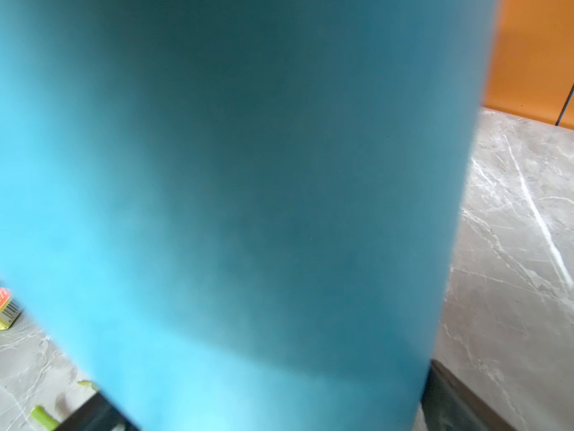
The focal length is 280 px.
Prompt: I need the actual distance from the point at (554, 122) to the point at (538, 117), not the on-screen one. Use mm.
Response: 19 millimetres

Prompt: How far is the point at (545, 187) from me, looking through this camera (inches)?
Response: 10.5 inches

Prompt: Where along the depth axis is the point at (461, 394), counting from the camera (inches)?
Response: 3.0 inches

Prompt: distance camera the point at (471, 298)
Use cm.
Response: 20.3 centimetres

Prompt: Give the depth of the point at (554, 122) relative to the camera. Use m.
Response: 0.362 metres

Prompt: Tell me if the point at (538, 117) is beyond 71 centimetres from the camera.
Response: No

